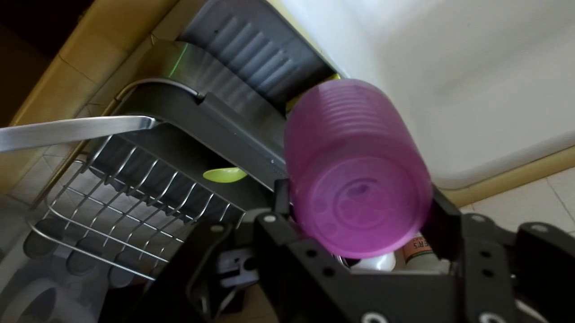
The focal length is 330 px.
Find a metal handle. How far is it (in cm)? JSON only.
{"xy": [77, 130], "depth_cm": 22.5}
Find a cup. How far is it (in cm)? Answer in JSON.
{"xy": [355, 192], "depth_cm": 14.0}
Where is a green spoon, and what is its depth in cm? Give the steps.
Pixel: (225, 175)
Endpoints: (204, 178), (246, 173)
Apparent size = sqrt((246 - 204)^2 + (178 - 173)^2) = 42 px
Real size: about 3.8 cm
Distance = focal length * real size / apparent size = 330 * 3.8 / 42 = 29.9 cm
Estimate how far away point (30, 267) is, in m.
0.57
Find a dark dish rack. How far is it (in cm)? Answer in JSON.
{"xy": [215, 130], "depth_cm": 27.8}
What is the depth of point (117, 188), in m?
0.50
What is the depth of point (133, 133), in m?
0.27
